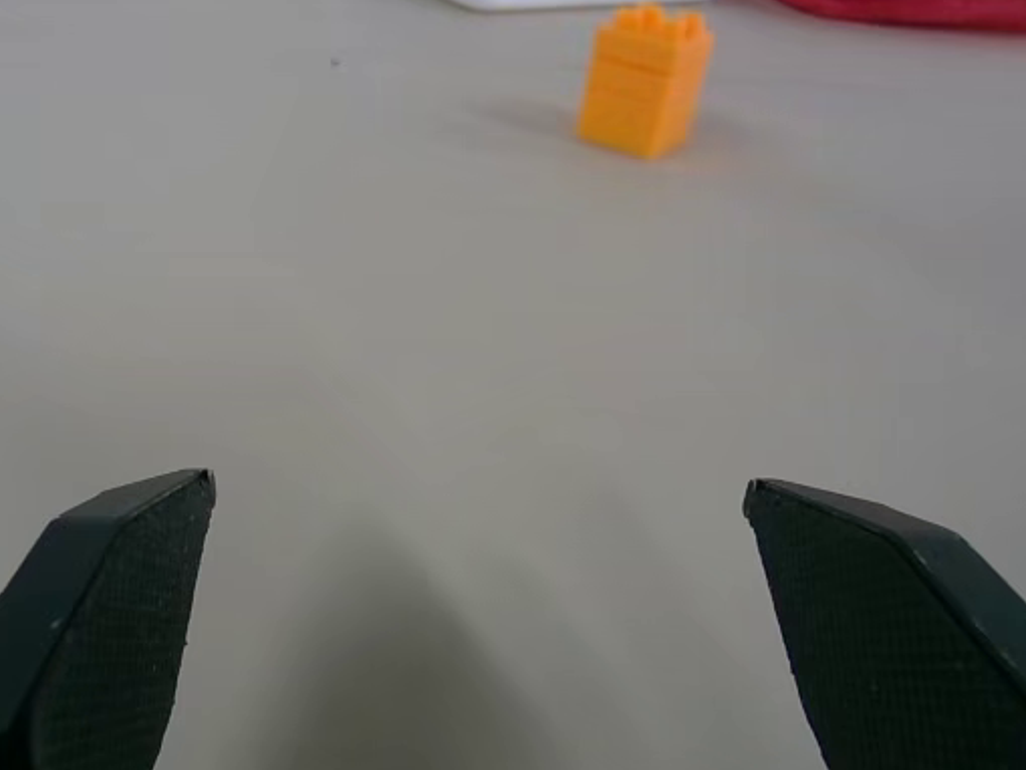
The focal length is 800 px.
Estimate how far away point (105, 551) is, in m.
0.070
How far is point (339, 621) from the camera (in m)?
0.113
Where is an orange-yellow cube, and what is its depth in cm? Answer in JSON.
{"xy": [650, 65], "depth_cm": 25.0}
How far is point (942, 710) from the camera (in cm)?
6.7
